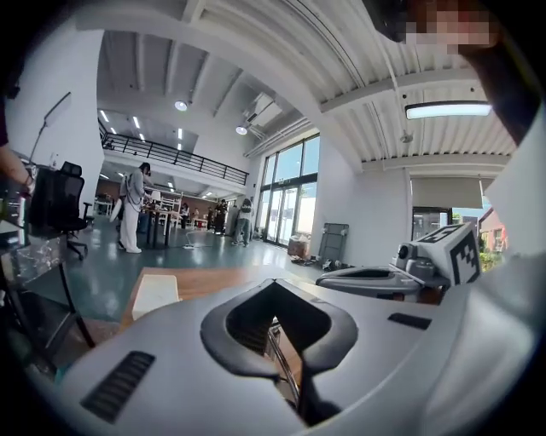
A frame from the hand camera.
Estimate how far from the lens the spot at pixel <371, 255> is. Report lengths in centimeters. Approximately 241.0 centimeters
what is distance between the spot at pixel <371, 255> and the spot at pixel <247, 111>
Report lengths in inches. Approximately 263.5 inches
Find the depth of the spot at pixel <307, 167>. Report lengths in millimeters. Approximately 4553 millimeters
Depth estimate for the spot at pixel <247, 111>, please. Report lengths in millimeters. Approximately 4583 millimeters
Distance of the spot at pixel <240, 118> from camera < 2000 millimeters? No
